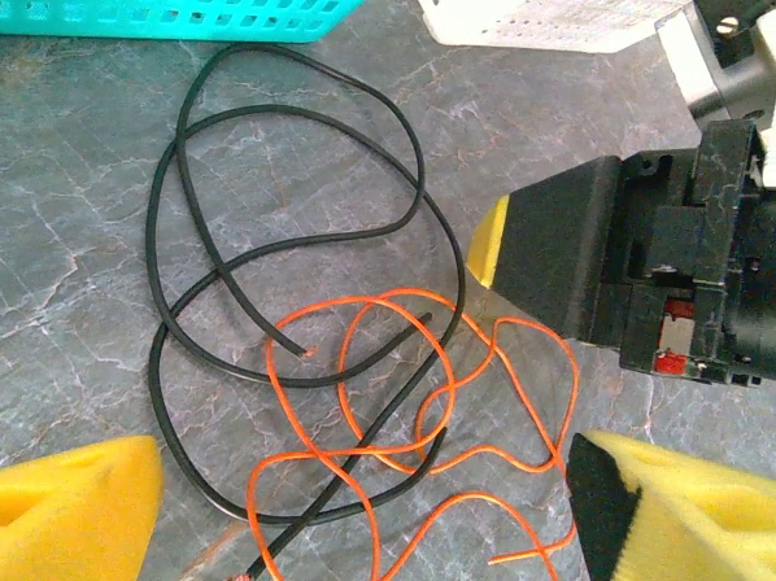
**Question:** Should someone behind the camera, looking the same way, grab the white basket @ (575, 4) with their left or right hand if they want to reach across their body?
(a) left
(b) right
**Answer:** a

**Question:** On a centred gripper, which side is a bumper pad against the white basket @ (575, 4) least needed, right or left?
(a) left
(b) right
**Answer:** a

